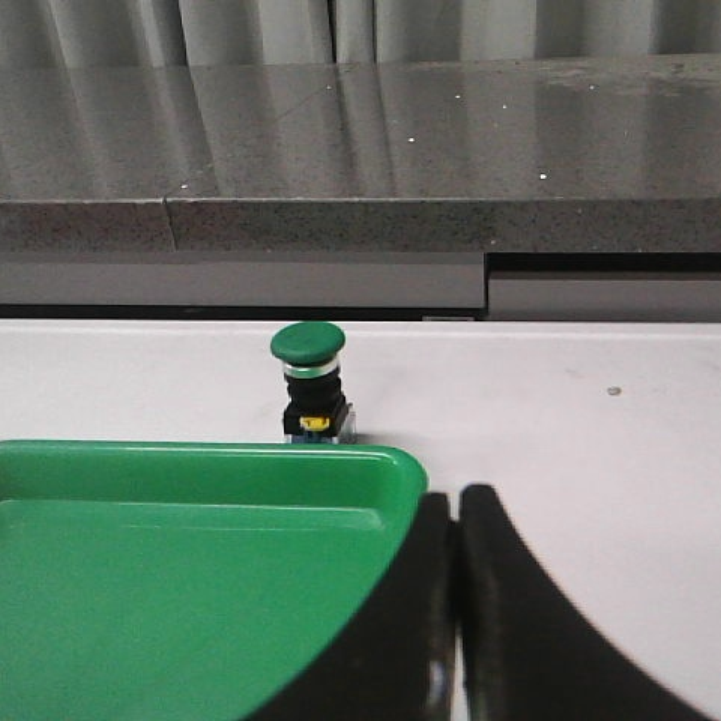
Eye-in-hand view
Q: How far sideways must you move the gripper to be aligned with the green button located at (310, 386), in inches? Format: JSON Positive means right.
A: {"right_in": -3.0}
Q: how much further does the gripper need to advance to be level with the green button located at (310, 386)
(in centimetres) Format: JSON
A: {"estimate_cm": 24.8}
